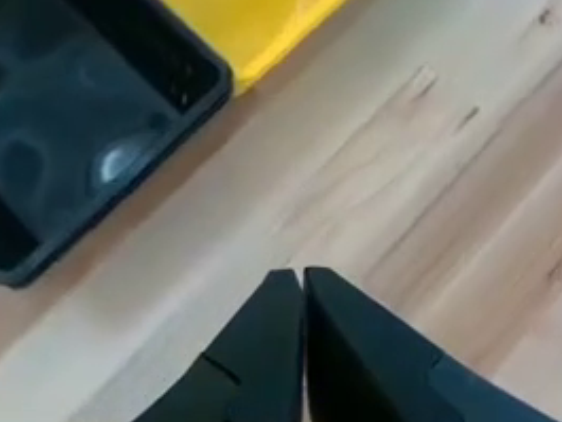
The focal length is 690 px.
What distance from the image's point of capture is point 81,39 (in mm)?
328

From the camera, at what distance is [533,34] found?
1.289 feet

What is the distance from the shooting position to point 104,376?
33.1cm

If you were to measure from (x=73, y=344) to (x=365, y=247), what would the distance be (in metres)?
0.154

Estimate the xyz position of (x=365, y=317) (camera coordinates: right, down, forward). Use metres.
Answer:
(0.010, 0.013, 0.087)

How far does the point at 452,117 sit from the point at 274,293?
303 millimetres

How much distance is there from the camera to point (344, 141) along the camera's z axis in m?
0.369

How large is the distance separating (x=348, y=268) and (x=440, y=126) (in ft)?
0.306

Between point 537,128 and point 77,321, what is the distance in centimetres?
26.3

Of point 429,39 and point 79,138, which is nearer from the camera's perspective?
point 79,138

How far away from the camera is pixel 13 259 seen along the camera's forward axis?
0.839ft

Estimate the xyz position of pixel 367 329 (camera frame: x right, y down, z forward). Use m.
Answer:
(0.010, 0.014, 0.083)

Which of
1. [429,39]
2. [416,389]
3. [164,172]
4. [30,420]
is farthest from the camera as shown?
[429,39]

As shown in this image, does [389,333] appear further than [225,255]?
No

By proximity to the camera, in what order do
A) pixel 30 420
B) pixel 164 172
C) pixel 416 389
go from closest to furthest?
1. pixel 416 389
2. pixel 30 420
3. pixel 164 172

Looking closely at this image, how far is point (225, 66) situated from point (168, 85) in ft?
0.234

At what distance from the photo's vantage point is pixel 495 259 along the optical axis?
0.362 m

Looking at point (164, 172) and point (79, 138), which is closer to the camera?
point (79, 138)

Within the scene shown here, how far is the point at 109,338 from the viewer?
33.6 centimetres

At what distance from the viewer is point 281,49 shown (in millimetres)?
266

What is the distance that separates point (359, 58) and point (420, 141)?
2.24 inches

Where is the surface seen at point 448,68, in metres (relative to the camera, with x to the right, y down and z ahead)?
(0.092, -0.079, 0.384)

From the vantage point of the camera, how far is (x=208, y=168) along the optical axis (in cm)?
35.9
